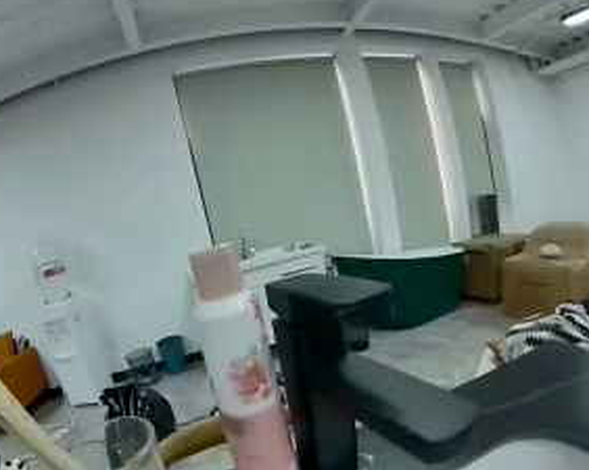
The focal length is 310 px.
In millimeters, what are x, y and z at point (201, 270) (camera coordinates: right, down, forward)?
(-56, 20, 187)

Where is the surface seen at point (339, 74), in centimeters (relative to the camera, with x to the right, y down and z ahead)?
(46.8, -161.3, 319.6)

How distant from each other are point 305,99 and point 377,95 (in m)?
0.777

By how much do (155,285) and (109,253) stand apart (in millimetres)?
476

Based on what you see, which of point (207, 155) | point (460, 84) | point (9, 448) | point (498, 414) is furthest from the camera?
point (460, 84)

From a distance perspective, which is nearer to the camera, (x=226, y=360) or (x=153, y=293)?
(x=226, y=360)

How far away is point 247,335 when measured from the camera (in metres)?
0.176

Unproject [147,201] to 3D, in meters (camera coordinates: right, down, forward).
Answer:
(-1.206, -0.321, 2.507)

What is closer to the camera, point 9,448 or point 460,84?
point 9,448

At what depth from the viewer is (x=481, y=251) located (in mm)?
2731

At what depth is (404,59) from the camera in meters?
3.465

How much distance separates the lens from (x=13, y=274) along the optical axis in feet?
6.866

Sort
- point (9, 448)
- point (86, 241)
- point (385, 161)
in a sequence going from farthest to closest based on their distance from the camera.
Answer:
point (385, 161), point (86, 241), point (9, 448)

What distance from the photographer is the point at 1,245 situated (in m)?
2.074

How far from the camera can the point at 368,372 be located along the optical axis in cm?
19.7

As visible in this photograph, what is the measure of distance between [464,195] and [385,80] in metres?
1.484

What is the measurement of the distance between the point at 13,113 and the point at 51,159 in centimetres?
60.8

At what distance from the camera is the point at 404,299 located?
2518 millimetres

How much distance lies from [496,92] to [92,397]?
5316mm

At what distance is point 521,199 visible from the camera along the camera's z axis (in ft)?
12.144

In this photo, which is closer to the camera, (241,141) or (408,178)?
(241,141)

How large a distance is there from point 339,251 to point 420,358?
1.366 metres

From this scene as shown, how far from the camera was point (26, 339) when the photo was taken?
2.075 meters
